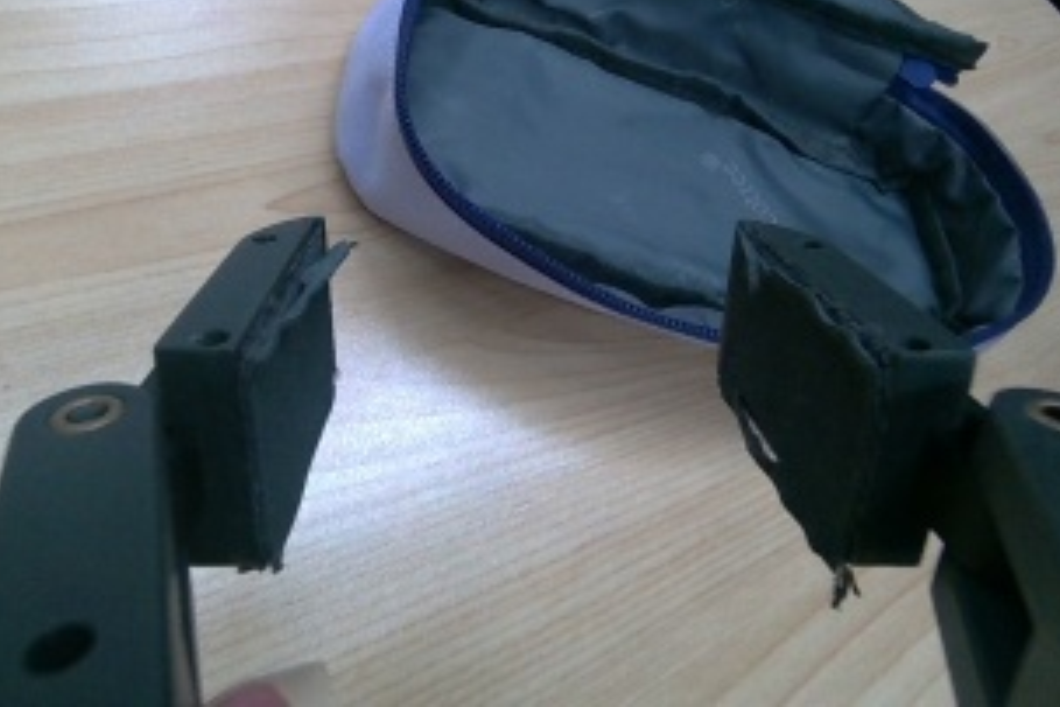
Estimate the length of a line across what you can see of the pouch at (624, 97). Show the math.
Real size ≈ 21.7 cm
Opposite edges: (379, 0), (1052, 269)
Size in the image = sqrt((1052 - 379)^2 + (269 - 0)^2) = 725 px
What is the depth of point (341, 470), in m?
0.18
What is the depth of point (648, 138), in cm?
25.7
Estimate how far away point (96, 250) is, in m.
0.18
